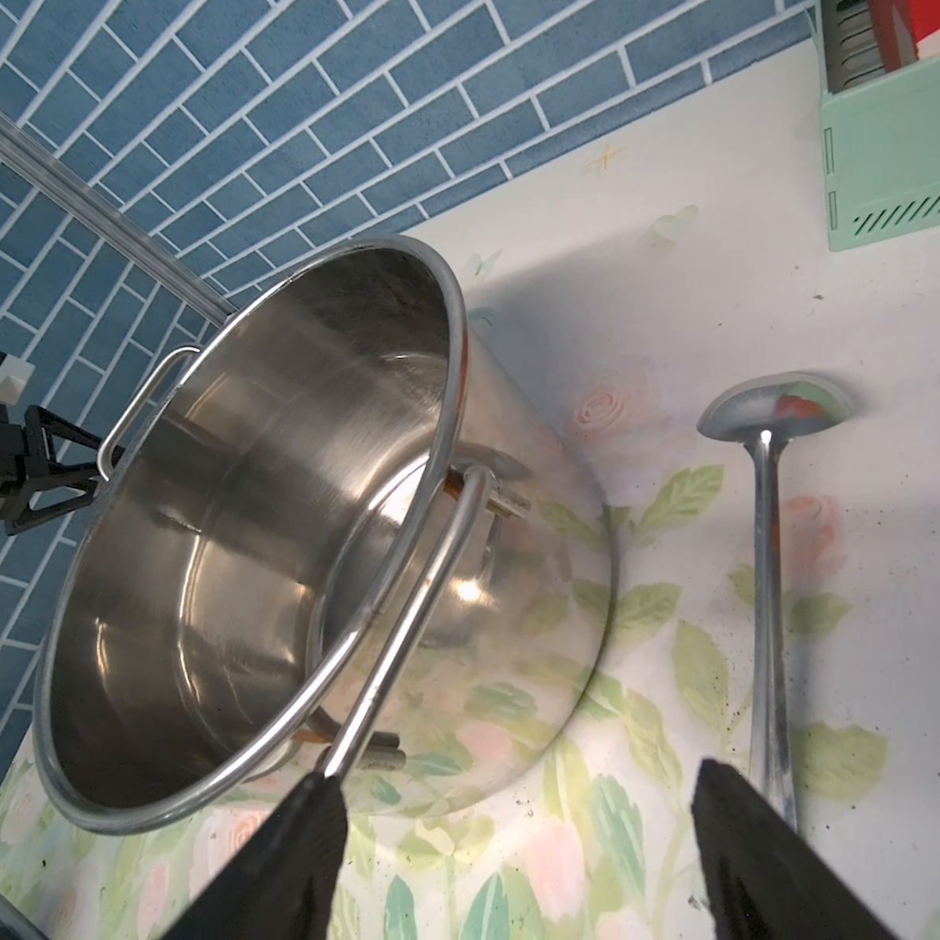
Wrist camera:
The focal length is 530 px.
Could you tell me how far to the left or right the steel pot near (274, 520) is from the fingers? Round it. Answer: 17 cm left
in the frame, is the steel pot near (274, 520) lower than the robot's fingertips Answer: no
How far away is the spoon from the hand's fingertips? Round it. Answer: ~25 cm
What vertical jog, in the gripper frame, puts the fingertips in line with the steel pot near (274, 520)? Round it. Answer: 10 cm down
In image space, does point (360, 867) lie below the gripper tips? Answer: yes
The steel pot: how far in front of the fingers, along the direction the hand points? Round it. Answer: ~27 cm
